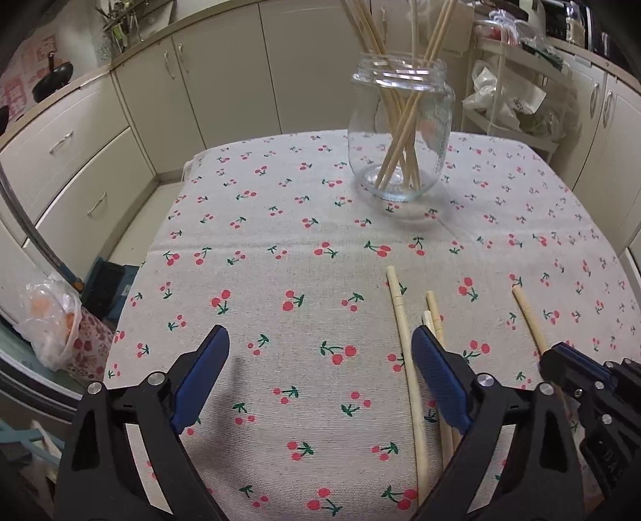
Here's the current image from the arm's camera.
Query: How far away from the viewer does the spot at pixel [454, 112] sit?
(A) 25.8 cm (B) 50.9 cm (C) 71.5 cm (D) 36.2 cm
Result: C
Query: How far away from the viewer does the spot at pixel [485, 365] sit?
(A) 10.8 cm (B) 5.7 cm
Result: A
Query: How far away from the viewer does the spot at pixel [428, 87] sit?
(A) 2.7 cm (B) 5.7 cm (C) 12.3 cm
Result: C
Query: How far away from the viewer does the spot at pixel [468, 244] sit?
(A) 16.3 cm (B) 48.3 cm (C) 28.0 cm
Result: A
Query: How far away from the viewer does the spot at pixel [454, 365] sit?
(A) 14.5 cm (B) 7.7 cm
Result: B
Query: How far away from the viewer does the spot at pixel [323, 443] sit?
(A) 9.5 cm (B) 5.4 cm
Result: A
